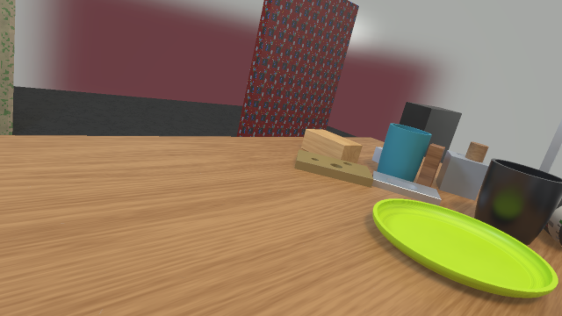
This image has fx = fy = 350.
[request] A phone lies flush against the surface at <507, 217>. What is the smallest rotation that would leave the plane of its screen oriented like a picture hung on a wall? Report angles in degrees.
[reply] 7
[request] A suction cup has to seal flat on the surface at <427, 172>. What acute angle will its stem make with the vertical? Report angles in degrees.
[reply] 90
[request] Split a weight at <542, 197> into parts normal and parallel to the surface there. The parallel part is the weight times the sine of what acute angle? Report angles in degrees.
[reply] 89
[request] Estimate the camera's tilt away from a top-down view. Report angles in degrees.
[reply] 75
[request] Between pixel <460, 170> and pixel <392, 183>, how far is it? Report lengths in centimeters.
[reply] 13.2
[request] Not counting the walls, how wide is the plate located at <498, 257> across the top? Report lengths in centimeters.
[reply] 17.8
